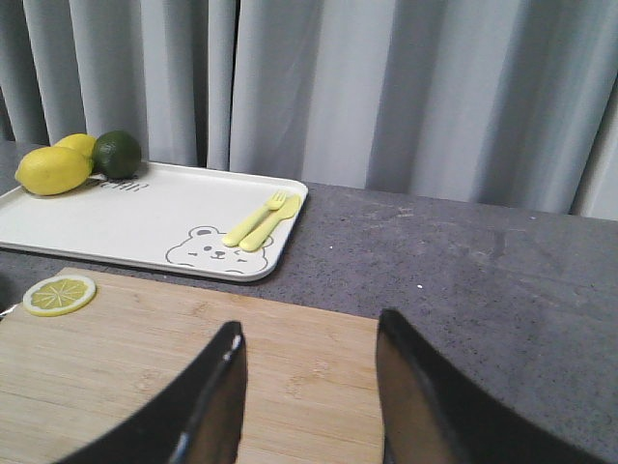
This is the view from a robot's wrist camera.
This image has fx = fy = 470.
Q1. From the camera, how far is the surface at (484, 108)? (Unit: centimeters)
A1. I'd say 68.6 centimeters.

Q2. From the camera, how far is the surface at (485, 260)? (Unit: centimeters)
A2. I'd say 57.3 centimeters.

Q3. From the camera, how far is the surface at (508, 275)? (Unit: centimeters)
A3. I'd say 54.7 centimeters.

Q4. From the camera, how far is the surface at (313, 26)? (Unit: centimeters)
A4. I'd say 70.6 centimeters.

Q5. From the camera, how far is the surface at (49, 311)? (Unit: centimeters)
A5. I'd say 41.4 centimeters.

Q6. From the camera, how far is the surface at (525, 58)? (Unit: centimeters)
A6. I'd say 66.1 centimeters.

